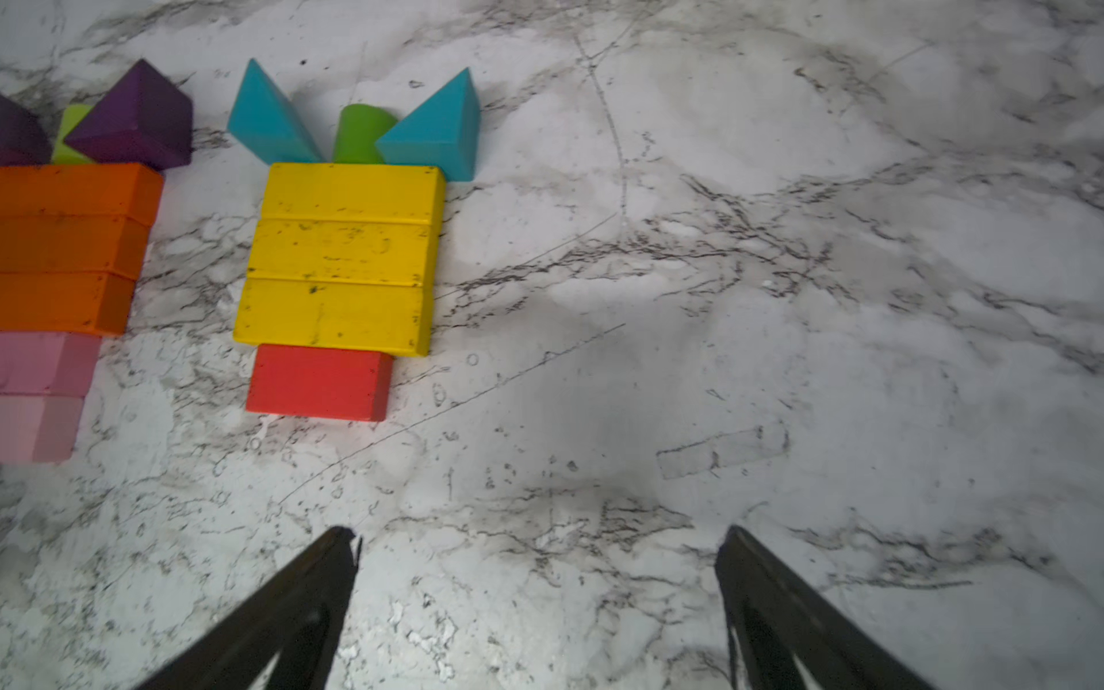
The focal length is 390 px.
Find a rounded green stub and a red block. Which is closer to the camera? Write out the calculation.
Rounded green stub: pixel (365, 123), depth ≈ 20.3 cm
Red block: pixel (308, 382), depth ≈ 17.8 cm
Comparison: 17.8 < 20.3
Answer: red block
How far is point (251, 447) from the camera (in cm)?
19.0
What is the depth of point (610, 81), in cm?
21.7
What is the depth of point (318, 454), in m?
0.187
